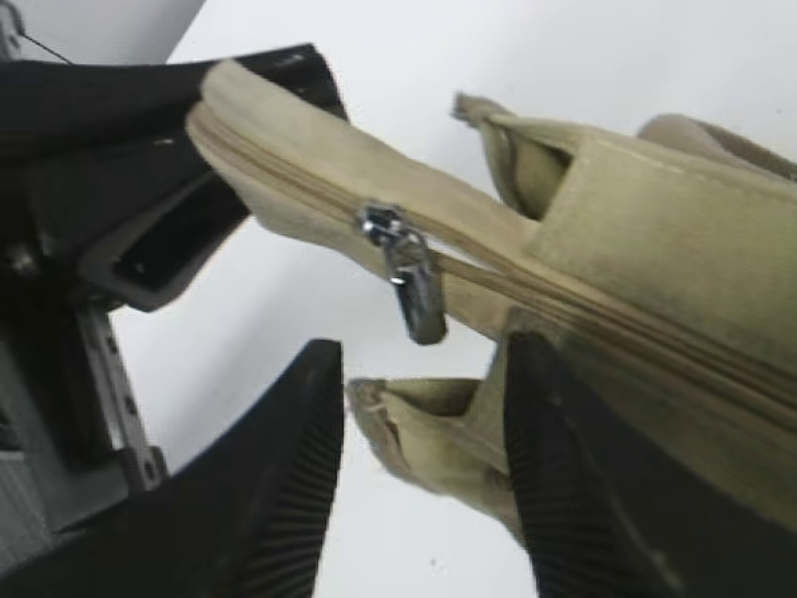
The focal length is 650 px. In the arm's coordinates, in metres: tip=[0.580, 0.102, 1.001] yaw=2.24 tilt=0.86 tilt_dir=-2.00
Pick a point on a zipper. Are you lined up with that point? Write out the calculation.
Zipper: at (535, 297)
Where the gripper would land, going straight down: (481, 402)
Error right in the image ≈ 0.016 m
Error up in the image ≈ 0.020 m
Image right, in the arm's axes = (cos(yaw), sin(yaw)) = (cos(2.24), sin(2.24)) = (-0.620, 0.784)
Image up, in the arm's axes = (-sin(yaw), cos(yaw)) = (-0.784, -0.620)
Move = error right × image right + error up × image up = 0.016 × (-0.620, 0.784) + 0.020 × (-0.784, -0.620) = (-0.026, 0.000) m
Target = tip + move = (0.580, 0.102) + (-0.026, 0.000) = (0.554, 0.102) m
Length of the move = √((-0.026)² + 0.000²) = 0.026 m
Lined up (within 0.02 m)? 0.026 ≥ 0.02, so no
